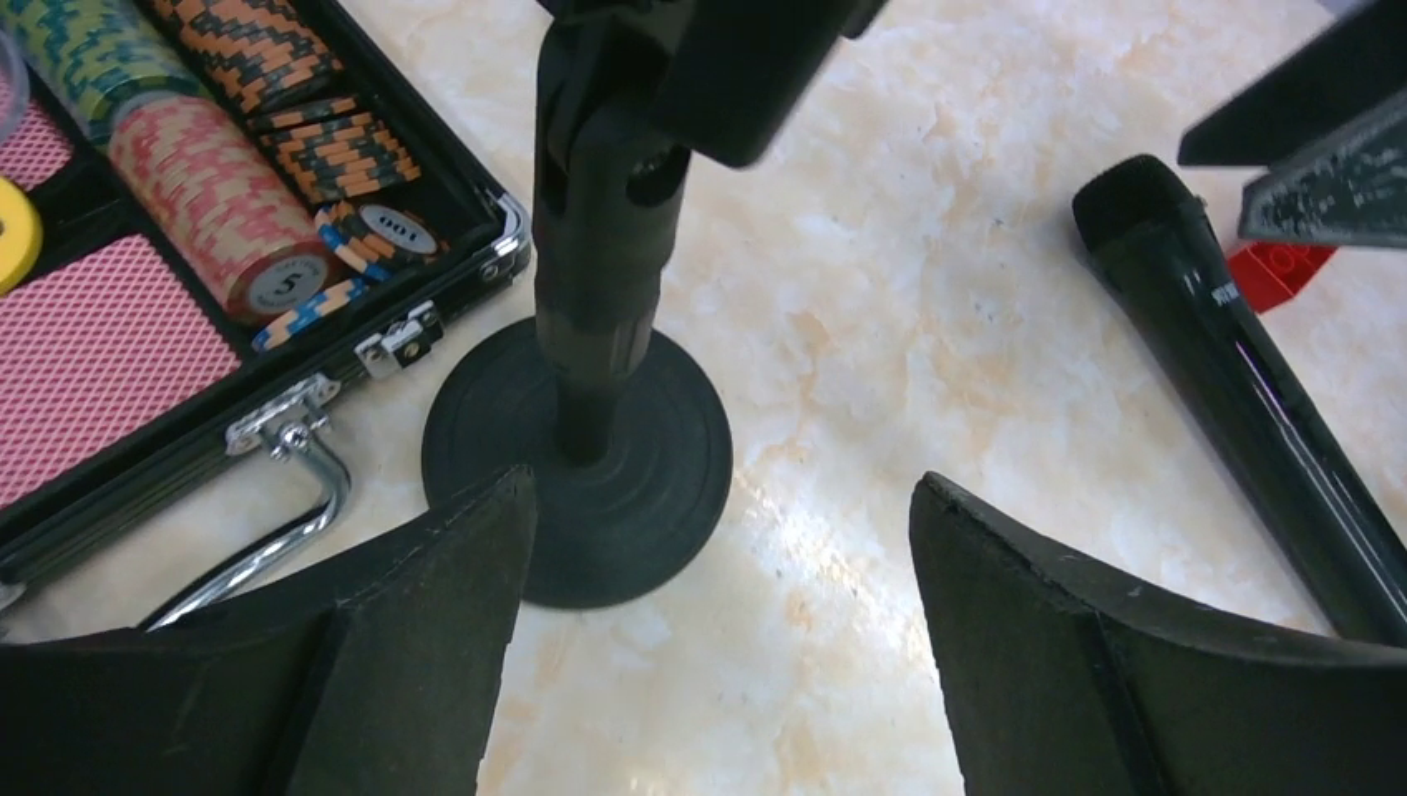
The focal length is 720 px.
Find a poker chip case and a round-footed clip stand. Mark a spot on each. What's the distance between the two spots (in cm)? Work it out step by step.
Poker chip case: at (286, 228), depth: about 22.4 cm
Round-footed clip stand: at (632, 506), depth: about 24.9 cm
Difference in the image plane: about 14.1 cm
Depth difference = 24.9 - 22.4 = 2.5 cm
Total distance = sqrt(difference in the image plane^2 + depth difference^2) = sqrt(14.1^2 + 2.5^2) = 14.3 cm
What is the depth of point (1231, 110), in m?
0.238
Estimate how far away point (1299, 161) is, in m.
0.162
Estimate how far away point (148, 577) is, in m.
0.224
